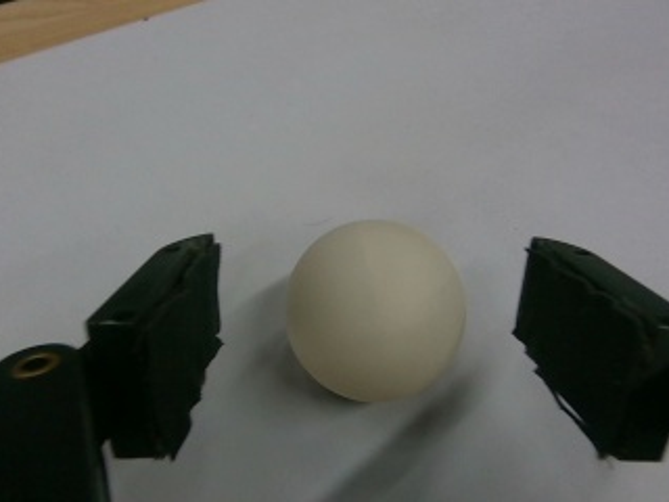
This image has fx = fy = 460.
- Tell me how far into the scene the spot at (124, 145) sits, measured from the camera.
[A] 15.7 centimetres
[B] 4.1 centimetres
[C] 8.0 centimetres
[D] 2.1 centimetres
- A
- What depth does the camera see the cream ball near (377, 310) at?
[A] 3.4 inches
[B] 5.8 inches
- A
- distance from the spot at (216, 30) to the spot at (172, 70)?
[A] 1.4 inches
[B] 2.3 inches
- A
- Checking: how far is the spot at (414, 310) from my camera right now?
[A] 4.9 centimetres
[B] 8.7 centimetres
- B
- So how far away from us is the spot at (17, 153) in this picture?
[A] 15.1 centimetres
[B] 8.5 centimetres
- A
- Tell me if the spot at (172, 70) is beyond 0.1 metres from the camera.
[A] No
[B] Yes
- B
